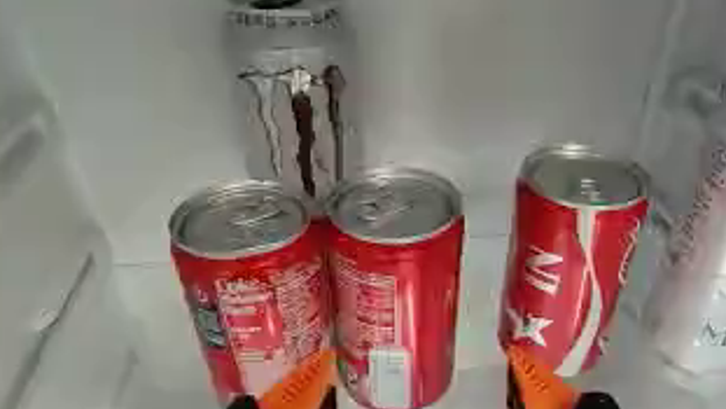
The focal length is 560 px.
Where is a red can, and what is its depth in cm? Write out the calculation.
Location: (246, 241)
Endpoints: (190, 305), (323, 263)
Size in the image = √((323 − 190)² + (305 − 263)²) = 139 px
Actual size ≈ 5.2 cm
Depth = focal length × actual size ÷ size in the image = 560 × 5.2 ÷ 139 = 20.9 cm
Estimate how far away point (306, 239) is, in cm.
21.1
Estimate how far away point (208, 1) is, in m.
0.295
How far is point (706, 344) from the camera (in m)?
0.252
